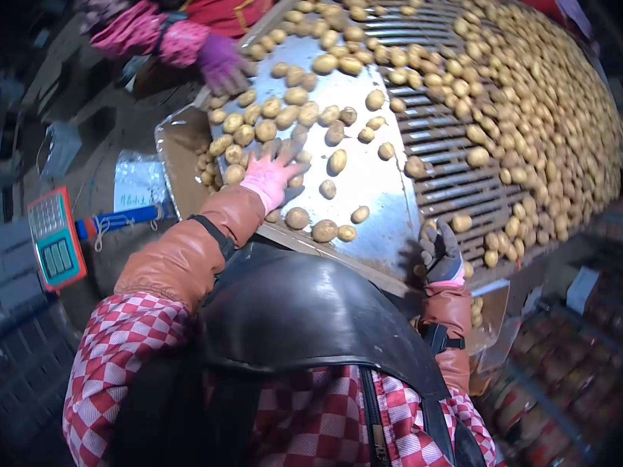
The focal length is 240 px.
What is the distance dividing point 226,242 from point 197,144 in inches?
24.82

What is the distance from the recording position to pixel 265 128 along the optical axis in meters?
0.480

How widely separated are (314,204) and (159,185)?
3.112 ft

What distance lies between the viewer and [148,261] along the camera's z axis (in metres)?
0.245

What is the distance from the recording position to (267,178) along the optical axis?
44.9cm

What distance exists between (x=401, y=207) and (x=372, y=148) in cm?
15.7

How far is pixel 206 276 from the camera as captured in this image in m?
0.328

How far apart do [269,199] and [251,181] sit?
0.050 m

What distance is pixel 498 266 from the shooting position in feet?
1.786

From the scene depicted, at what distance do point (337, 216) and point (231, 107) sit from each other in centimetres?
37.4

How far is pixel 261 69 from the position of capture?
19.18 inches

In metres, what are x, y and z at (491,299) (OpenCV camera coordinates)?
(0.633, 0.231, 0.643)

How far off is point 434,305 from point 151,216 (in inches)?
40.40

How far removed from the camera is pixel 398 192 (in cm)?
54.7

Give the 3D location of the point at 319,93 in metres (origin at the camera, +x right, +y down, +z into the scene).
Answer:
(0.020, -0.335, 0.505)

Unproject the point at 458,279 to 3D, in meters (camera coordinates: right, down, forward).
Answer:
(0.284, 0.089, 0.393)

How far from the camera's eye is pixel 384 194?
0.548 metres

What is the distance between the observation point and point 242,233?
0.391 meters
